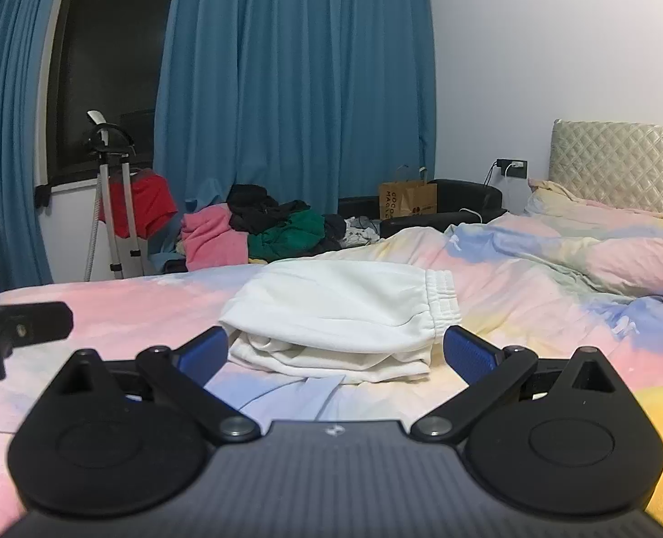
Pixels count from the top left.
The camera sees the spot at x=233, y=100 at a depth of 60.0 inches.
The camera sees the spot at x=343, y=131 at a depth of 68.5 inches.
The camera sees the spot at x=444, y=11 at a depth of 60.1 inches.
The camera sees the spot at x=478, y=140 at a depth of 61.7 inches.
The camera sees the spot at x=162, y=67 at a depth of 52.6 inches.
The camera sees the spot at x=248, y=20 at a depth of 54.9 inches.
